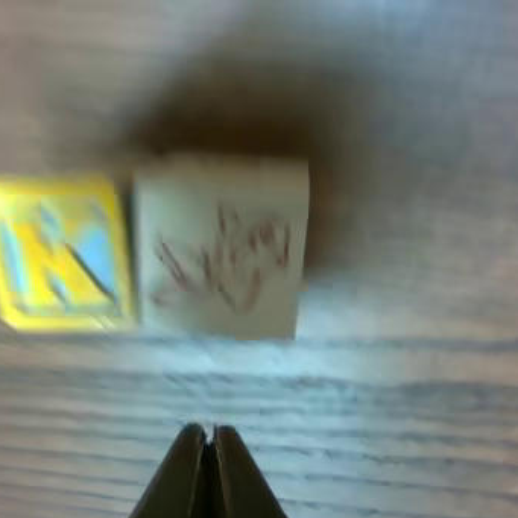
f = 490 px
> Suppose I rotate this shot 90° clockwise to make it portrait. Will the block at 222,205 sit lower or higher in the frame than the bright yellow cube at 50,228?
lower
> If the robot pushed the bright yellow cube at 50,228 sideways toward the block at 222,205, would it push to the right or left, as seen by the camera?
right
